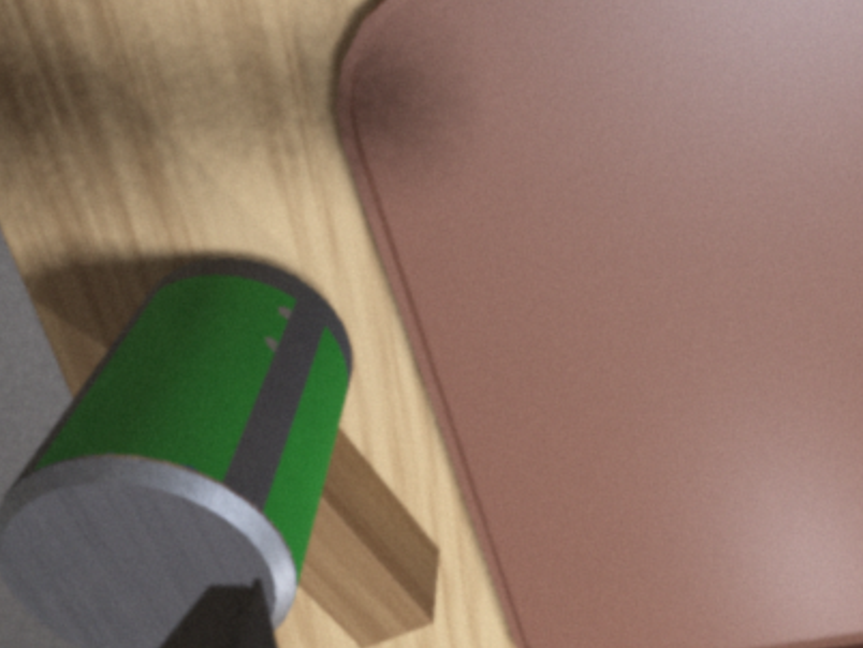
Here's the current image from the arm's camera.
[INFO] side offset from the jaws to the can: 9 centimeters to the left
[INFO] end effector lateral offset to the tray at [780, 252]: 8 centimeters to the right
[INFO] point [838, 91] L/R of the gripper: right
[INFO] L/R of the block w.r.t. gripper: left
[INFO] sensor-to-block distance: 30 centimeters
